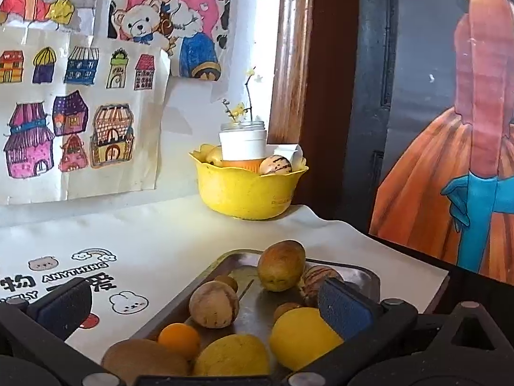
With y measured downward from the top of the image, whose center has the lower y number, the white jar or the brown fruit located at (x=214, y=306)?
the white jar
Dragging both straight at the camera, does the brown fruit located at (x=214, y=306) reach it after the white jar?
no
